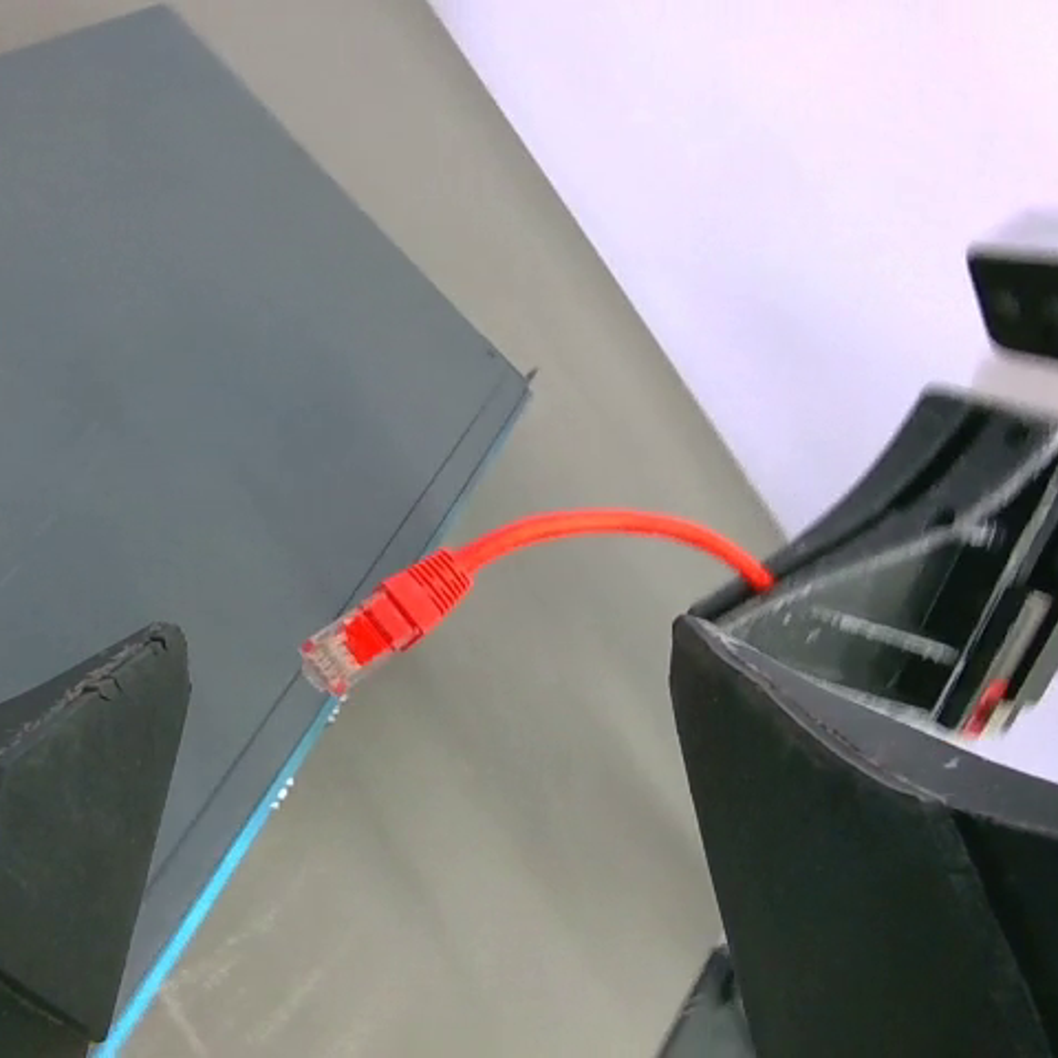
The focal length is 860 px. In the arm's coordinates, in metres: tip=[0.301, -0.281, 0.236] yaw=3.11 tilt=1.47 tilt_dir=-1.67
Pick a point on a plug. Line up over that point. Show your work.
Plug: pixel (347, 649)
Spot straight below the gripper: (351, 688)
Error right in the image ≈ -0.002 m
Error up in the image ≈ 0.007 m
Image right, in the arm's axes = (cos(yaw), sin(yaw)) = (cos(3.11), sin(3.11)) = (-1.000, 0.032)
Image up, in the arm's axes = (-sin(yaw), cos(yaw)) = (-0.032, -1.000)
Move = error right × image right + error up × image up = -0.002 × (-1.000, 0.032) + 0.007 × (-0.032, -1.000) = (0.002, -0.007) m
Goal = tip + move = (0.301, -0.281) + (0.002, -0.007) = (0.303, -0.288) m
Distance to move = √(0.002² + (-0.007)²) = 0.007 m
Lined up before moving (within 0.02 m)? 0.007 < 0.02, so yes
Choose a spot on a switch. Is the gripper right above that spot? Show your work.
Switch: pixel (36, 397)
Spot straight below the gripper: (351, 688)
Error right in the image ≈ -0.061 m
Error up in the image ≈ 0.149 m
Image right, in the arm's axes = (cos(yaw), sin(yaw)) = (cos(3.11), sin(3.11)) = (-1.000, 0.032)
Image up, in the arm's axes = (-sin(yaw), cos(yaw)) = (-0.032, -1.000)
Move = error right × image right + error up × image up = -0.061 × (-1.000, 0.032) + 0.149 × (-0.032, -1.000) = (0.056, -0.151) m
Goal = tip + move = (0.301, -0.281) + (0.056, -0.151) = (0.357, -0.432) m
Distance to move = √(0.056² + (-0.151)²) = 0.161 m
Lined up (within 0.02 m)? 0.161 ≥ 0.02, so no
